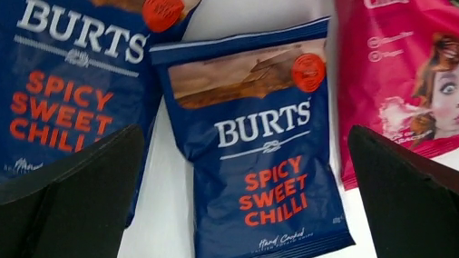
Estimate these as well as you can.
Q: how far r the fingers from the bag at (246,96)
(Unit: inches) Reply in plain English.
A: About 4.2in straight-line.
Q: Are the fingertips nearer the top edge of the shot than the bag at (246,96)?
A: No.
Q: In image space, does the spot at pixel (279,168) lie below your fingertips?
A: Yes.
